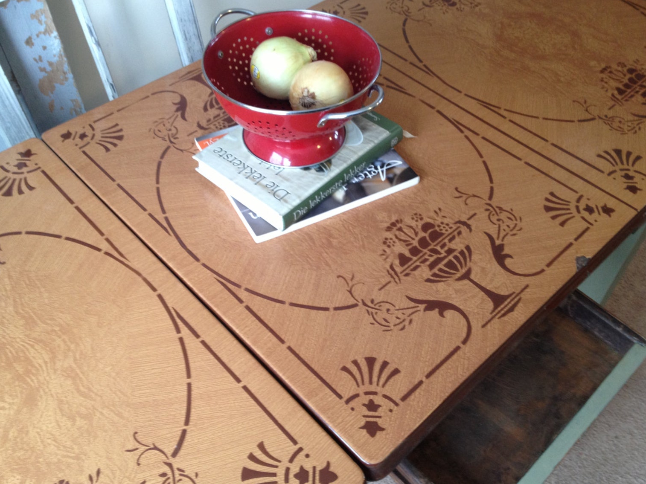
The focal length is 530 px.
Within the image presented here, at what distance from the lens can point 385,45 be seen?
3.57ft

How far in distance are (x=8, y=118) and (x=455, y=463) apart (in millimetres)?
1052

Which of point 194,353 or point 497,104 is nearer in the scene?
point 194,353

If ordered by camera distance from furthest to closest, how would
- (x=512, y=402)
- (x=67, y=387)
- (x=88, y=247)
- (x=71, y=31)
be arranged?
(x=71, y=31) > (x=512, y=402) > (x=88, y=247) > (x=67, y=387)

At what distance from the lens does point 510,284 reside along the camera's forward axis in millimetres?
710

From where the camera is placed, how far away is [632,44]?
3.58 feet

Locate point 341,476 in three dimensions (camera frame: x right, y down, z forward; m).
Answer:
(0.02, 0.25, 0.55)

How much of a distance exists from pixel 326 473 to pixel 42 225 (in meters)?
0.54

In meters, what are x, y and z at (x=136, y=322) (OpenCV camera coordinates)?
(-0.24, 0.10, 0.68)

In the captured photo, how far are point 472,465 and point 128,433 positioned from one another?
0.57 metres

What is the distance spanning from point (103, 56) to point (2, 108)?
0.22 meters

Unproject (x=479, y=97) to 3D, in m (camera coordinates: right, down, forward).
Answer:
(0.28, -0.26, 0.97)

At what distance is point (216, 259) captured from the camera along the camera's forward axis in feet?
2.43

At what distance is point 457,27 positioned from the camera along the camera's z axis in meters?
1.14

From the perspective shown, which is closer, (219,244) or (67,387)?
(67,387)

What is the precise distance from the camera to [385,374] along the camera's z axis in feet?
2.05

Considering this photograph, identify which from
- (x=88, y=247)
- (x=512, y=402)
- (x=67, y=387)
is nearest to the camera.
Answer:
(x=67, y=387)

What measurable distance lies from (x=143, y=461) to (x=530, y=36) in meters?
1.06

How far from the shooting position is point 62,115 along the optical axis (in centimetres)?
114

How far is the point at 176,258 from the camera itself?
74 cm

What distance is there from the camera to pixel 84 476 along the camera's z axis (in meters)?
0.56

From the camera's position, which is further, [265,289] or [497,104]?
[497,104]

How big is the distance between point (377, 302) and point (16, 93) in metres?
0.84
